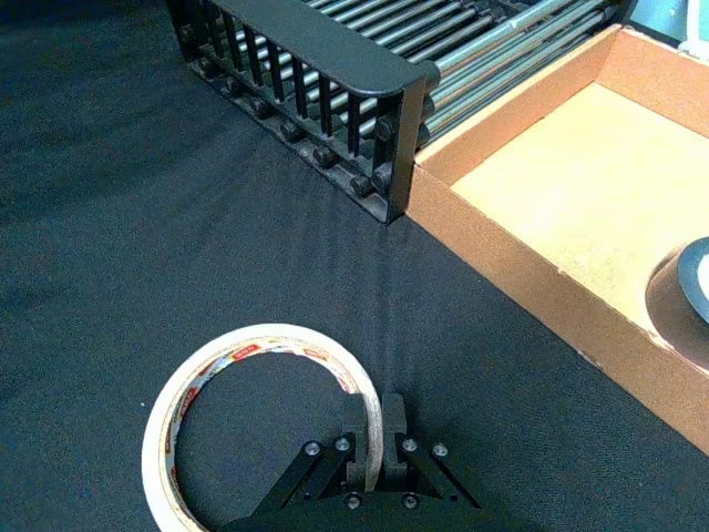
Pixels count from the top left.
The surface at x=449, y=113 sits 22.1 cm from the camera.
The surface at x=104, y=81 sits 32.0 cm from the camera.
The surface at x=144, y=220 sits 24.4 cm from the camera.
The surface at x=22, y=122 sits 29.4 cm from the camera.
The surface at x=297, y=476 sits 14.2 cm from the camera.
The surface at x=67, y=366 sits 19.5 cm from the camera.
